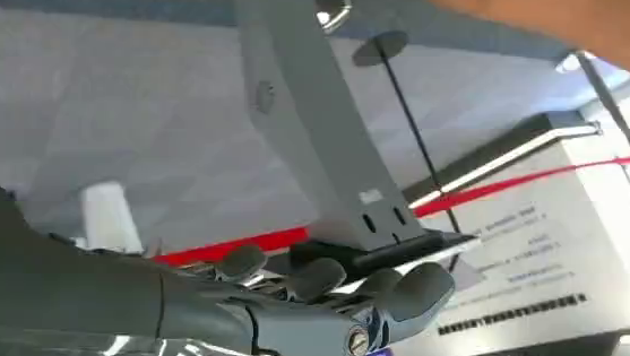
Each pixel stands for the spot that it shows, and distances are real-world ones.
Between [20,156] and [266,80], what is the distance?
4.841 feet

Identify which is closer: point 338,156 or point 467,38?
point 338,156

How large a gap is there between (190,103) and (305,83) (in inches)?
46.59

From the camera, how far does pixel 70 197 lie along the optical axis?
2.751m

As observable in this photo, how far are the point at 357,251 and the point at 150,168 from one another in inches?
80.94

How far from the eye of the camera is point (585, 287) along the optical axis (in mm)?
4847

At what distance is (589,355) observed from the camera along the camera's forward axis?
15.903 ft

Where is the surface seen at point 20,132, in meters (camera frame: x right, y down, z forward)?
(-1.202, -0.185, 1.961)

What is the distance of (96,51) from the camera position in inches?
65.13

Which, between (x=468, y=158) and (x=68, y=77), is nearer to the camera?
(x=68, y=77)

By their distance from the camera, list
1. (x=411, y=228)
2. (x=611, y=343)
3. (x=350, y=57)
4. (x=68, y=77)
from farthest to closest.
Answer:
1. (x=611, y=343)
2. (x=350, y=57)
3. (x=68, y=77)
4. (x=411, y=228)

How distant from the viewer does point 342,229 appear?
3.577ft

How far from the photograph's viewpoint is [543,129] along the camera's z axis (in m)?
5.087

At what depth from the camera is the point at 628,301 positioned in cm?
461.2

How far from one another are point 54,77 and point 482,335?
5315 mm

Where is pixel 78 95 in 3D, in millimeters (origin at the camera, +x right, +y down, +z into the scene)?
(-916, -320, 1864)

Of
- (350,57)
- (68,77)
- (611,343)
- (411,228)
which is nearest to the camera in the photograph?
(411,228)

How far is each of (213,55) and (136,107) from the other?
44.5cm

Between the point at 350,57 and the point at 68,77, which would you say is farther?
the point at 350,57

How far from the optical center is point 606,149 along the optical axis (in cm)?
544.5

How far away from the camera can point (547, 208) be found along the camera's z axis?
198.87 inches

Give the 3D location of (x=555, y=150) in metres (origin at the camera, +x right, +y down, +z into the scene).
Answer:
(2.473, -0.281, 5.051)

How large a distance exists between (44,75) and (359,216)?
127.3cm
